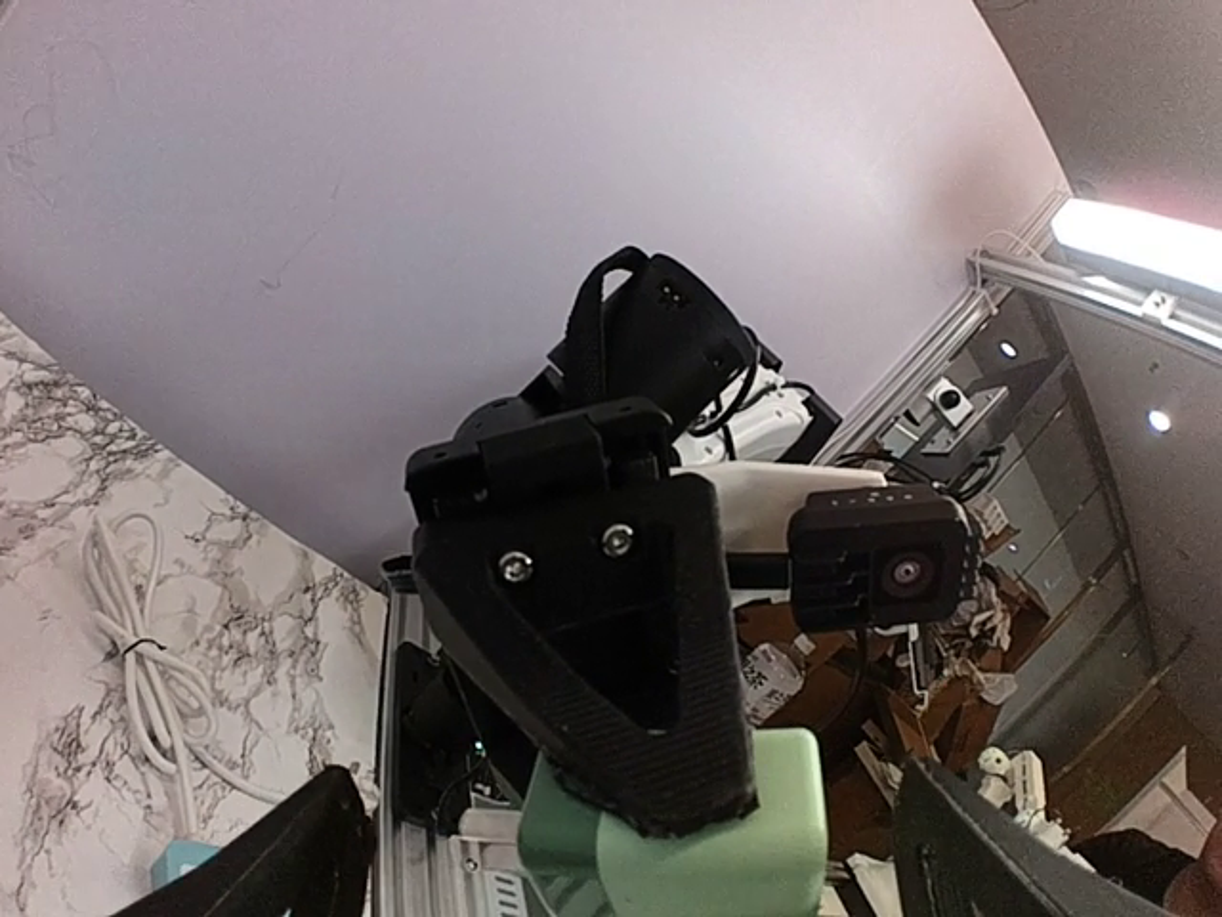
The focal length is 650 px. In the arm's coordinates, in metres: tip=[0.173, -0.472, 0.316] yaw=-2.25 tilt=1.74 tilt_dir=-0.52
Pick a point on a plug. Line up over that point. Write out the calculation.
Plug: at (711, 841)
Spot straight below the gripper: (629, 807)
Error right in the picture ≈ 0.003 m
Error up in the picture ≈ -0.015 m
Picture right, in the arm's axes = (cos(yaw), sin(yaw)) = (cos(-2.25), sin(-2.25)) = (-0.628, -0.778)
Picture up, in the arm's axes = (-sin(yaw), cos(yaw)) = (0.778, -0.628)
Move = error right × picture right + error up × picture up = 0.003 × (-0.628, -0.778) + (-0.015) × (0.778, -0.628) = (-0.014, 0.007) m
Goal = tip + move = (0.173, -0.472) + (-0.014, 0.007) = (0.159, -0.465) m
Distance to move = √((-0.014)² + 0.007²) = 0.016 m
Lined up to begin with (within 0.02 m)? 0.016 < 0.02, so yes
